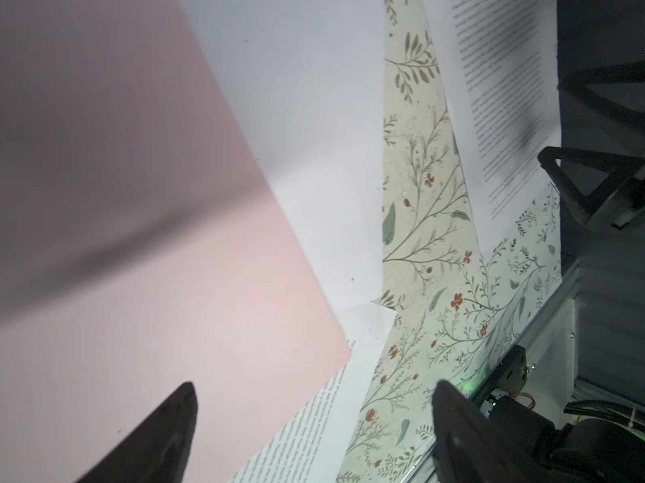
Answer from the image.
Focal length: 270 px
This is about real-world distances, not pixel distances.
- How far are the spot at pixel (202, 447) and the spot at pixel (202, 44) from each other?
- 218 millimetres
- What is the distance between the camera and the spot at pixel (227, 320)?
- 165 millimetres
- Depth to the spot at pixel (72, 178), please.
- 117 millimetres
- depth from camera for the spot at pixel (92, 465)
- 136 millimetres
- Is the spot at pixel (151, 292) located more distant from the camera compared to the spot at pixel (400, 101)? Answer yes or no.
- no
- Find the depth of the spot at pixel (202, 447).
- 167 millimetres
